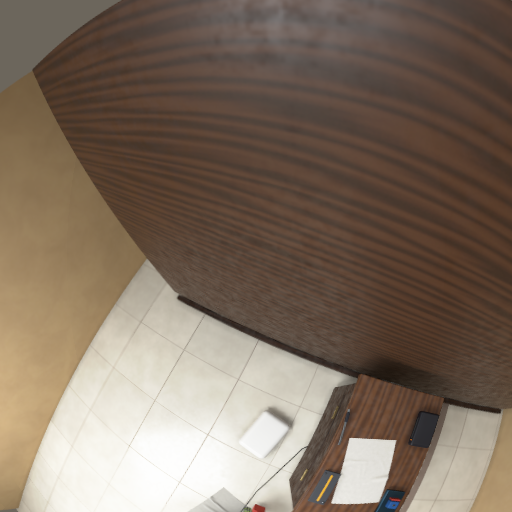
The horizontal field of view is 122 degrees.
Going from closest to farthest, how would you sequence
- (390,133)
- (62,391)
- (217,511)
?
(390,133), (217,511), (62,391)

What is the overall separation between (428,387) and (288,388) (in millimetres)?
1266

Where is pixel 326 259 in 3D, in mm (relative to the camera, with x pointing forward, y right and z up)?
(795, 240, -12)

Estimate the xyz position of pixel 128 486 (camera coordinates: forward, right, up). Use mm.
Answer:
(1315, -1232, -2227)

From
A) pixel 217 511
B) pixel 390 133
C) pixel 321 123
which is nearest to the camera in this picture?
pixel 390 133

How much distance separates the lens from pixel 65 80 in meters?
0.557

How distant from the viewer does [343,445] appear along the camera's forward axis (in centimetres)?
96.5

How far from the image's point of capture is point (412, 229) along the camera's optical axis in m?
0.517

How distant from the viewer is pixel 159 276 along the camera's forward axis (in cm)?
260.8

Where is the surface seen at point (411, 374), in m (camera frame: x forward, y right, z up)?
(1.375, 1.154, -0.879)

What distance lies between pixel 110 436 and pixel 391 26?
3070mm

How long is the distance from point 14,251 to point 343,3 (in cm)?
225.1

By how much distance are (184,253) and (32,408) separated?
8.446ft

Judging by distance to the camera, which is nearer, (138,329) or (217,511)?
(217,511)

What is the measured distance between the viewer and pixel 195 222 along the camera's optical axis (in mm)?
1010

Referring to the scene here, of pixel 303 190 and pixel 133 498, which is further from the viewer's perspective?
pixel 133 498

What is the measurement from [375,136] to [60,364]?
304.7cm

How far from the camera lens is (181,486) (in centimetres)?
136.9

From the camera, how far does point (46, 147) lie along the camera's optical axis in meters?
1.188

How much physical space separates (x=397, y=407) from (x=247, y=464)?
4.403ft

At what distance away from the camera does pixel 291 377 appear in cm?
191.8

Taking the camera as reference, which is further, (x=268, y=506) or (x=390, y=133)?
(x=268, y=506)

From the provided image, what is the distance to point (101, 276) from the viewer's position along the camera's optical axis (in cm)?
215.8
